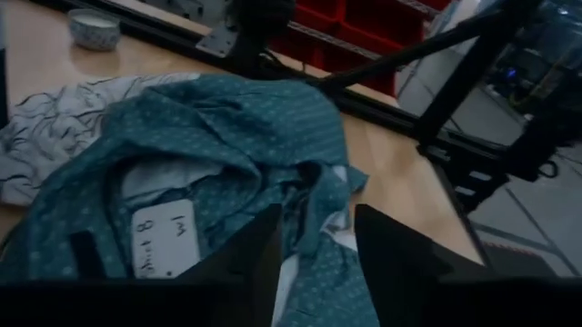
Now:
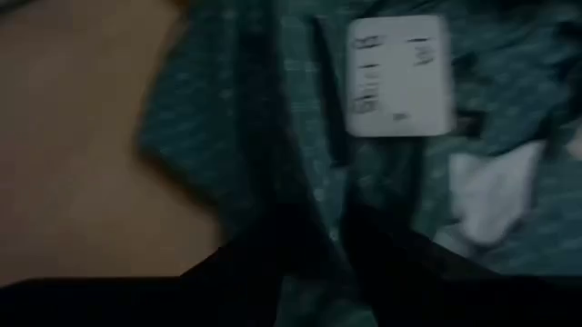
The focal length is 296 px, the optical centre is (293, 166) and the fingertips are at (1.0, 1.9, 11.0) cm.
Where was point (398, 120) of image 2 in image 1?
[169, 275]
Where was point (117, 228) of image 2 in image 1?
out of view
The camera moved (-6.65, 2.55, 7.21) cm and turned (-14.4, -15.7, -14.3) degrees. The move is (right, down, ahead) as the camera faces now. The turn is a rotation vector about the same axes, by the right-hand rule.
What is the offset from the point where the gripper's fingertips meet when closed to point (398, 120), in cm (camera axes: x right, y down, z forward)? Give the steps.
In image 1: (169, 275)
Lens distortion: small
With the camera's turn undone = (169, 275) rotated by (14.4, 15.7, 14.3) degrees = (248, 171)
Parallax in x = 248 - 398 = -150 px
Pixels from centre = 248 - 293 = -45 px
Depth = (focal length * move right - pixels from centre * move ahead) / parallax = (296 * (-6.65) - (-45) * 7.21) / (-150) = (-1968.4 - (-324.45)) / (-150) = -1643.95 / (-150) = 11.0 cm
Right of the camera = (x - centre x) * depth / focal length = (398 - 293) * 11.0 / 296 = 3.9 cm
Down from the camera = (y - centre y) * depth / focal length = (120 - 166) * 11.0 / 296 = -1.7 cm
Offset = (right, down, depth) - fingertips = (3.9, -1.7, 11.0) - (1.0, 1.9, 11.0) = (2.9, -3.6, 0.0) cm
Would closing now pinch that exact spot? no
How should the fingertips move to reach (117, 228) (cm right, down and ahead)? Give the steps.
In image 1: out of view, so can't triangulate
Depth ~ 10.9 cm
Right of the camera = (x - centre x) * depth / focal length = (117 - 293) * 10.9 / 296 = -6.5 cm
Down from the camera = (y - centre y) * depth / focal length = (228 - 166) * 10.9 / 296 = 2.3 cm
Offset = (right, down, depth) - fingertips = (-6.5, 2.3, 10.9) - (1.0, 1.9, 11.0) = (-7.5, 0.4, -0.1) cm
Would closing now pinch that exact spot? no
